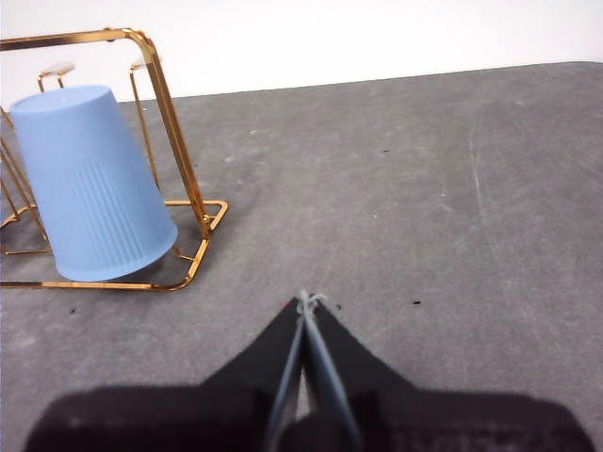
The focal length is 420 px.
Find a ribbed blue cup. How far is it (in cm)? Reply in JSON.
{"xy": [109, 226], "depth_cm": 26.1}
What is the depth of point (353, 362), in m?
0.089
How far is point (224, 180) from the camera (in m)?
0.461
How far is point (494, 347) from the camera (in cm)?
25.1
